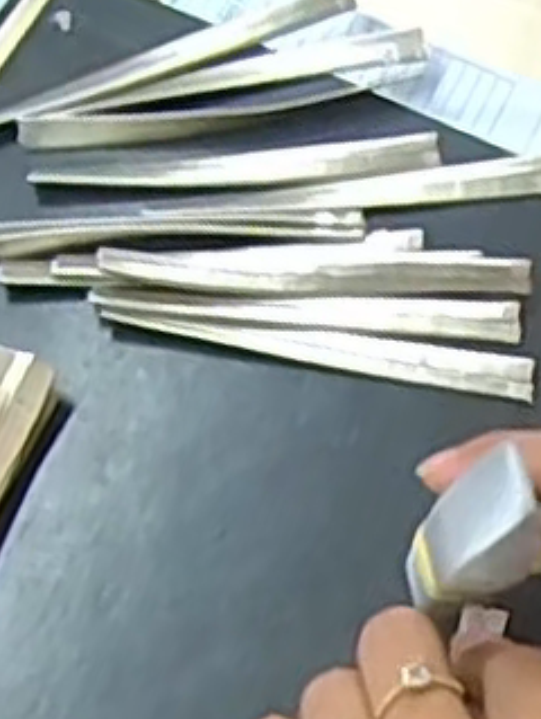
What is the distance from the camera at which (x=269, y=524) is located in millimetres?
381

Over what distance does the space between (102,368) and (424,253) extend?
98mm

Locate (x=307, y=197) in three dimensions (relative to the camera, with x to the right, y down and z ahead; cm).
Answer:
(1.1, -4.8, 41.2)

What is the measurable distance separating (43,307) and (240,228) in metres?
0.061

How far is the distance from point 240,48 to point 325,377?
0.113m

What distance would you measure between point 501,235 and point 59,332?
13.2 centimetres

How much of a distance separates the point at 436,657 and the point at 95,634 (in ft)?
0.347

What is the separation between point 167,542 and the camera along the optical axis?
0.382 m

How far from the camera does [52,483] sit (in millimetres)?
389

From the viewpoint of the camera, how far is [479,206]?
411mm

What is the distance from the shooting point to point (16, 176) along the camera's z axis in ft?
1.376

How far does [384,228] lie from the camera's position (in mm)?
405

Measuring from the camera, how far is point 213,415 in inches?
15.53

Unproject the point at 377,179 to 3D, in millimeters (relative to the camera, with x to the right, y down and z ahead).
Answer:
(32, -54, 412)

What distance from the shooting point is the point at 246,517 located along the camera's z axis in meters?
0.382

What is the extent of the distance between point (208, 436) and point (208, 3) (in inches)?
6.26

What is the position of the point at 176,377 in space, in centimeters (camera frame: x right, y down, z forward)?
(-2.6, 0.5, 39.9)

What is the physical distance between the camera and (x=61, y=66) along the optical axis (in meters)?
0.437

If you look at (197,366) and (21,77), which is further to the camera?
(21,77)
